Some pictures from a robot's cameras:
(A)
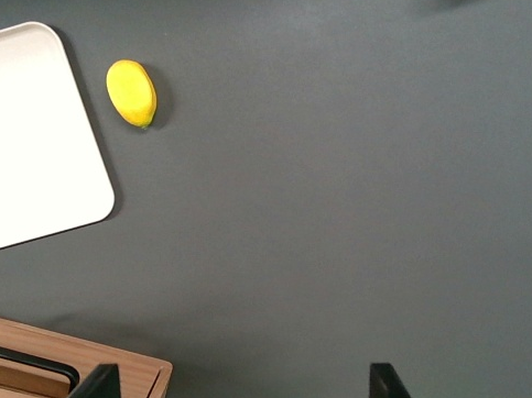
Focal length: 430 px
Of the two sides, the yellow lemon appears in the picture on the left.
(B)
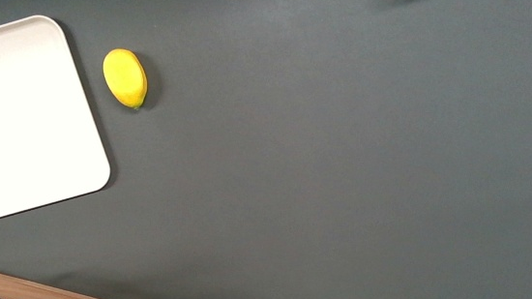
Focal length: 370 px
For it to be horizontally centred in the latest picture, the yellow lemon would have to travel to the right.
